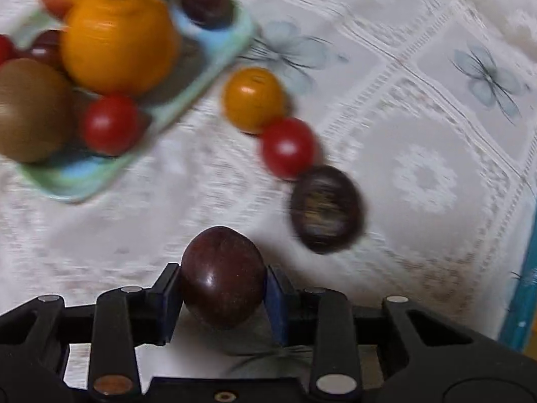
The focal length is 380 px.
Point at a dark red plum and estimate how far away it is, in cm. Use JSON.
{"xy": [223, 276], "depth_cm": 13.4}
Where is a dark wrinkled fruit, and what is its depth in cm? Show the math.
Position in the image: (327, 209)
Edge pixels: (296, 237), (354, 184)
Size in the image = sqrt((354 - 296)^2 + (237 - 184)^2) = 79 px
Real size ≈ 3.9 cm
Distance = focal length * real size / size in the image = 380 * 3.9 / 79 = 18.8 cm
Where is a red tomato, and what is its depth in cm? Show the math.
Position in the image: (289, 147)
Edge pixels: (264, 164), (311, 130)
Size in the image = sqrt((311 - 264)^2 + (164 - 130)^2) = 58 px
Real size ≈ 3.1 cm
Distance = focal length * real size / size in the image = 380 * 3.1 / 58 = 20.3 cm
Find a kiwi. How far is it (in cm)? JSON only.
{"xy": [24, 113], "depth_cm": 17.3}
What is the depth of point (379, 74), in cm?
23.8
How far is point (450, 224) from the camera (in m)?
0.20
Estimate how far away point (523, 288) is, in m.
0.17
